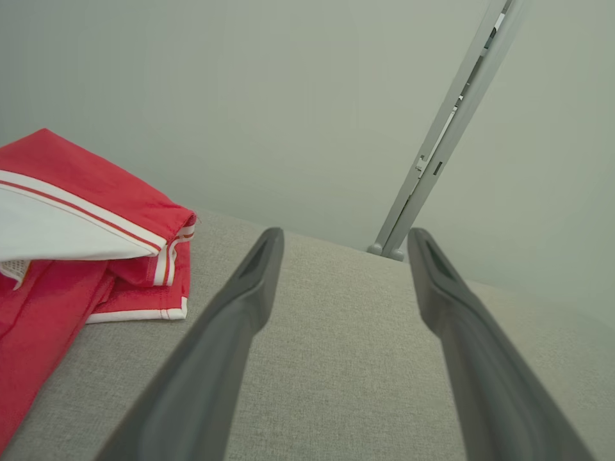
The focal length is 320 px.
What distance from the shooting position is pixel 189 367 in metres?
0.064

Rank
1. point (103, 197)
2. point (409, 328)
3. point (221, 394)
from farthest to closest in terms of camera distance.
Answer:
point (409, 328)
point (103, 197)
point (221, 394)

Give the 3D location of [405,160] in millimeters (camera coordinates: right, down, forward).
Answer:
(233, -167, 720)

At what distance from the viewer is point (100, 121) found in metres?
0.678

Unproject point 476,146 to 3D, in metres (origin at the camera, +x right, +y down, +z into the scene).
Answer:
(0.399, -0.199, 0.698)

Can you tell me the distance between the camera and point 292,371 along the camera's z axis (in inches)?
11.01

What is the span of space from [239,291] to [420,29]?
2.287ft

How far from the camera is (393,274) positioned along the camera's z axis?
0.480 metres

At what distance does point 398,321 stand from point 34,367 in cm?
33.3

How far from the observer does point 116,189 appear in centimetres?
29.2

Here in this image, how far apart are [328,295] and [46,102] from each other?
0.723m

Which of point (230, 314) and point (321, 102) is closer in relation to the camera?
point (230, 314)

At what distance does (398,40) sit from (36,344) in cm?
69.6

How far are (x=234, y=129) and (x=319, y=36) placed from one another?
0.259 m

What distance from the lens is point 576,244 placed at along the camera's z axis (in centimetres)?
81.4

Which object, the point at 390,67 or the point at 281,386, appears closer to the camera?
the point at 281,386

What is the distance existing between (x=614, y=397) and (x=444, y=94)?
59.9 cm

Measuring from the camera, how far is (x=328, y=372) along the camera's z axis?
0.946ft

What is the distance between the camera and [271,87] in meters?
0.643

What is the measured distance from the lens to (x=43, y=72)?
629 millimetres

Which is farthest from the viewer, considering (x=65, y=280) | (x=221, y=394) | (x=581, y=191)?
(x=581, y=191)

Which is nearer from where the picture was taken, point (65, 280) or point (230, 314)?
point (230, 314)

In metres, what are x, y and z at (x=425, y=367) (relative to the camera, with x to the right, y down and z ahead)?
(0.124, 0.145, 0.324)
